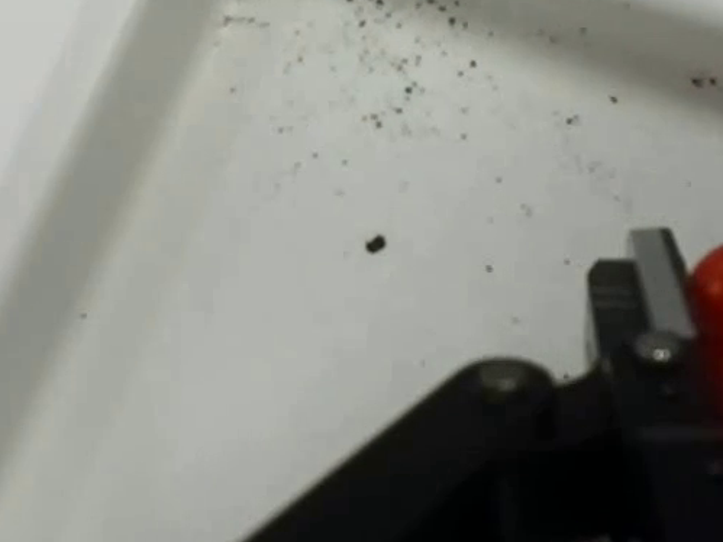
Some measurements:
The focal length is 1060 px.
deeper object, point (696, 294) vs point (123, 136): point (123, 136)
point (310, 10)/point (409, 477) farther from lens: point (310, 10)
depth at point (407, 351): 0.235 meters
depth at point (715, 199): 0.221 meters
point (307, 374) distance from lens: 0.240 meters
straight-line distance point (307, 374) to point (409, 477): 0.135 meters
